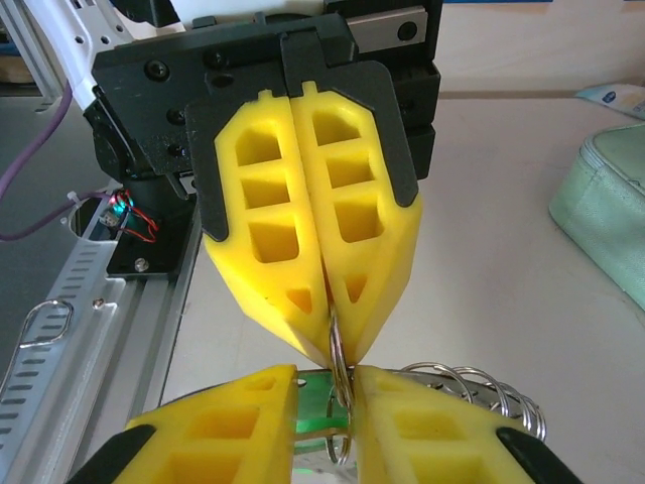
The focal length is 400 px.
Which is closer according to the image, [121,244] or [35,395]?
[35,395]

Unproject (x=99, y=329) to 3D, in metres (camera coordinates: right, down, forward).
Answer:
(-0.193, 0.076, 0.343)

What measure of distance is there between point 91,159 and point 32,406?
0.334 meters

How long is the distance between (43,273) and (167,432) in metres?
0.408

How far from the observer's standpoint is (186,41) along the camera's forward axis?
108 millimetres

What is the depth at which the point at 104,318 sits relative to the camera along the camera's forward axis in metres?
0.351

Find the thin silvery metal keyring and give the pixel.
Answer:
(338, 356)

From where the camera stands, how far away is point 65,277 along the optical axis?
1.259 ft

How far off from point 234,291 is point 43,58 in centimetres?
68.2

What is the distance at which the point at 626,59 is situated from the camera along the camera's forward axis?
65.9 centimetres

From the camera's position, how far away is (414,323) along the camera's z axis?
34.9 centimetres

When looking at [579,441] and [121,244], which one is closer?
[579,441]

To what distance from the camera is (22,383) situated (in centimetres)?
30.9

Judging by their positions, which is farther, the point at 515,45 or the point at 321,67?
the point at 515,45

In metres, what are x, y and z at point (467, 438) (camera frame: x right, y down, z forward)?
(0.023, 0.031, 0.062)

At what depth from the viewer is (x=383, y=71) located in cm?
10.2

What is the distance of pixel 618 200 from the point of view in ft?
1.168

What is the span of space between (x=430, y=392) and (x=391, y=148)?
0.055m

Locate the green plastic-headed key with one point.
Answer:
(316, 418)
